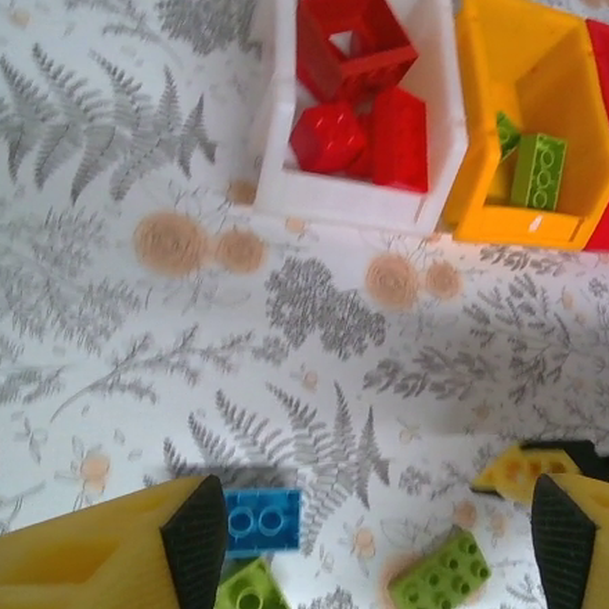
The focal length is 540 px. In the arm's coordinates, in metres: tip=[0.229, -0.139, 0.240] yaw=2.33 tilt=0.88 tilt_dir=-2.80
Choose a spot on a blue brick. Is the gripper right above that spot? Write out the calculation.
Blue brick: pixel (263, 515)
Where the gripper would land: (191, 490)
Offset right in the image ≈ 0.035 m
Offset up in the image ≈ -0.013 m
Image right, in the arm's axes = (cos(yaw), sin(yaw)) = (cos(2.33), sin(2.33)) = (-0.688, 0.725)
Image up, in the arm's axes = (-sin(yaw), cos(yaw)) = (-0.725, -0.688)
Move = offset right · image right + offset up · image up = 0.035 · (-0.688, 0.725) + (-0.013) · (-0.725, -0.688) = (-0.015, 0.034) m
New position = tip + move = (0.229, -0.139) + (-0.015, 0.034) = (0.214, -0.105) m
Distance to move = √((-0.015)² + 0.034²) = 0.037 m
Lined up (within 0.02 m)? 0.037 ≥ 0.02, so no
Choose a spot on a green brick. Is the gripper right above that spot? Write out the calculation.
Green brick: pixel (436, 586)
Where the gripper would land: (191, 490)
Offset right in the image ≈ 0.143 m
Offset up in the image ≈ -0.056 m
Image right, in the arm's axes = (cos(yaw), sin(yaw)) = (cos(2.33), sin(2.33)) = (-0.688, 0.725)
Image up, in the arm's axes = (-sin(yaw), cos(yaw)) = (-0.725, -0.688)
Move = offset right · image right + offset up · image up = 0.143 · (-0.688, 0.725) + (-0.056) · (-0.725, -0.688) = (-0.058, 0.142) m
New position = tip + move = (0.229, -0.139) + (-0.058, 0.142) = (0.171, 0.003) m
Distance to move = √((-0.058)² + 0.142²) = 0.153 m
Lined up (within 0.02 m)? 0.153 ≥ 0.02, so no
